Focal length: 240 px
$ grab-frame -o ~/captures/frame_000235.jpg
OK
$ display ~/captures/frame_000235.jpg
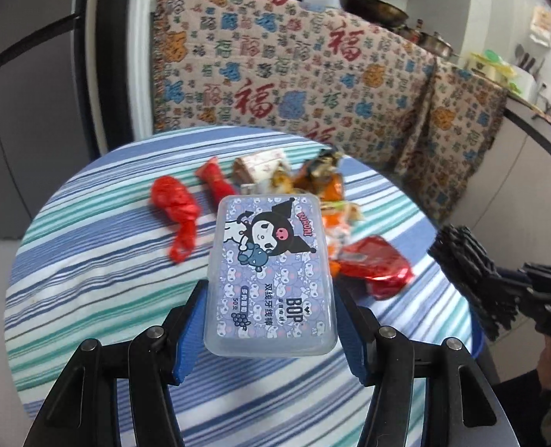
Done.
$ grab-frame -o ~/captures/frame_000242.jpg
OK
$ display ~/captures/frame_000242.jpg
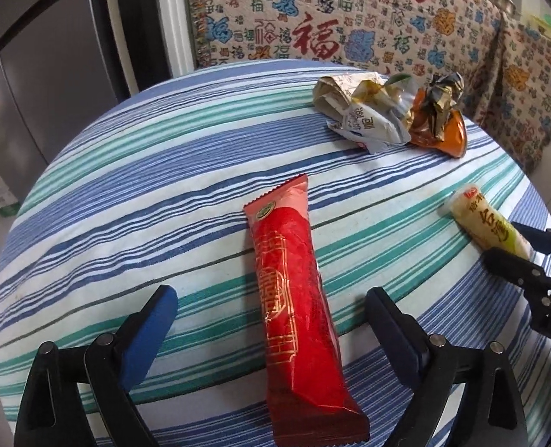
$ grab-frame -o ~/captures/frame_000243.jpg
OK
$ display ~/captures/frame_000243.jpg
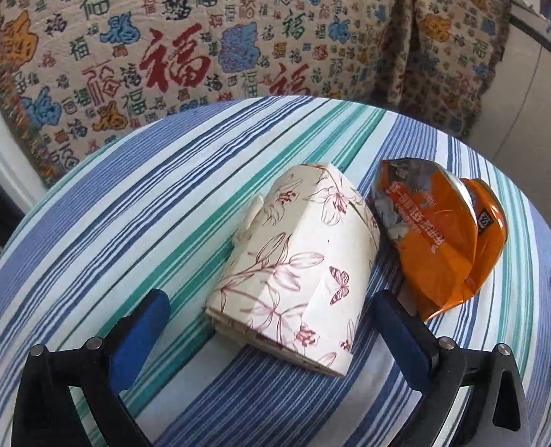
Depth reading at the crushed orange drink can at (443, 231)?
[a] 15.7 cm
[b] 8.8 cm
[b]
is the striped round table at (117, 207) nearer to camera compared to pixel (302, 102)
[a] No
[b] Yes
[b]
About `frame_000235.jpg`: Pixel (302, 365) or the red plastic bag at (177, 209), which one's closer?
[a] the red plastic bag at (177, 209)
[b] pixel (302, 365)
[b]
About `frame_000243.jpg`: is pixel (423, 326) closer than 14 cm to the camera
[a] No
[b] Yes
[b]
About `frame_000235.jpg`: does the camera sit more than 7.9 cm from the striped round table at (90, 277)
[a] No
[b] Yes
[b]
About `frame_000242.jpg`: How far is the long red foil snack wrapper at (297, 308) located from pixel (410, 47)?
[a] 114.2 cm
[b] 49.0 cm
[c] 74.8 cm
[c]
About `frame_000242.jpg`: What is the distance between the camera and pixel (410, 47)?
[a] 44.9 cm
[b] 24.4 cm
[a]
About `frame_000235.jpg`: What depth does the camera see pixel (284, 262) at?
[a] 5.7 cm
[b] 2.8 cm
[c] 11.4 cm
[c]
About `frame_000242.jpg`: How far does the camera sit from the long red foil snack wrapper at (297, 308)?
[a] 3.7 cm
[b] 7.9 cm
[b]
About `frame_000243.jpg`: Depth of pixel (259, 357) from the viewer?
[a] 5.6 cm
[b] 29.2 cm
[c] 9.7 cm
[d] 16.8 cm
[c]
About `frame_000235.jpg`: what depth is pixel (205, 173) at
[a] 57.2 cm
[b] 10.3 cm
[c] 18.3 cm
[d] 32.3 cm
[d]
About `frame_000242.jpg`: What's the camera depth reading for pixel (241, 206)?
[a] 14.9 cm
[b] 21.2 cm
[a]
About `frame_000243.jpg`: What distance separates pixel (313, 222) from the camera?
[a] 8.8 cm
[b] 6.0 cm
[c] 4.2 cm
[a]
